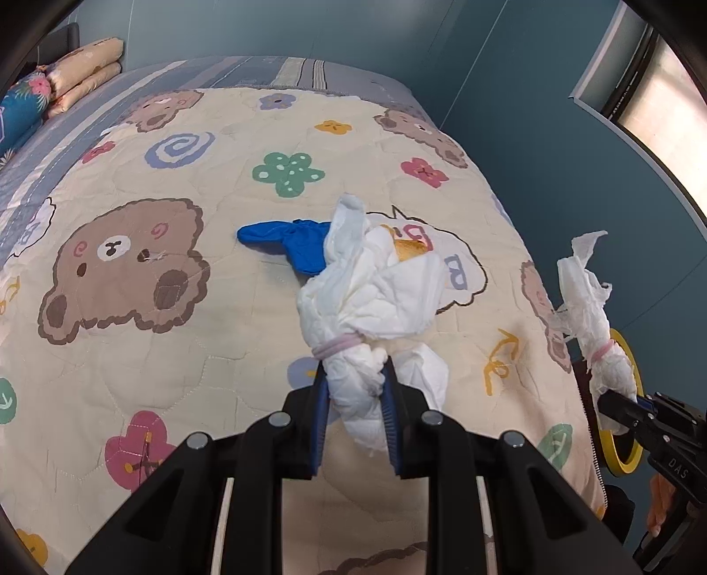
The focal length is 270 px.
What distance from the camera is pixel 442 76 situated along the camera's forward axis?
1097 millimetres

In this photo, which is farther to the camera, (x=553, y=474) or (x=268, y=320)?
(x=268, y=320)

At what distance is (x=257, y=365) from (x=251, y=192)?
21.2cm

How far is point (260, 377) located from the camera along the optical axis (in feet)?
0.656

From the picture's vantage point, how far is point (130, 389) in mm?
160

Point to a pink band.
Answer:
[338,343]

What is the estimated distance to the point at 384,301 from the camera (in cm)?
10.9

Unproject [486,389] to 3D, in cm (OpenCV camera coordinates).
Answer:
(13.3, 8.8, 23.8)

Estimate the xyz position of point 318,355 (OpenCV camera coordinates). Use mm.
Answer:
(-14, 22, 104)

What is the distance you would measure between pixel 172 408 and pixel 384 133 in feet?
1.735

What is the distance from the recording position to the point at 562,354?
28.9 cm

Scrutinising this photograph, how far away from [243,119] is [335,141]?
0.178 meters

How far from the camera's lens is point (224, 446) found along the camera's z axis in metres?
0.069

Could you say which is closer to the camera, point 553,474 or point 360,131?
point 553,474

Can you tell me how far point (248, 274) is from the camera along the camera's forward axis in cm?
24.3

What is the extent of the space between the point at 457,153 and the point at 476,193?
153 millimetres

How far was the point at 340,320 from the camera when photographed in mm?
104

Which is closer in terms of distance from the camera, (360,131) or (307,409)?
(307,409)
